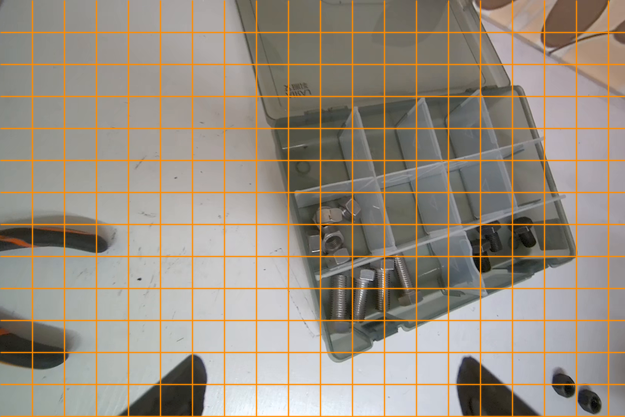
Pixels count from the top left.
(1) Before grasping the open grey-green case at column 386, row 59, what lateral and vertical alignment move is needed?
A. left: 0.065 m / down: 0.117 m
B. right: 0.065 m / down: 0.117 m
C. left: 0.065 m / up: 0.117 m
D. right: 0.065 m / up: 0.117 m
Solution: D
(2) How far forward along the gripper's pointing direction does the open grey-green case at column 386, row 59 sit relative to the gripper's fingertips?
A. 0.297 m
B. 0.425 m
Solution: A
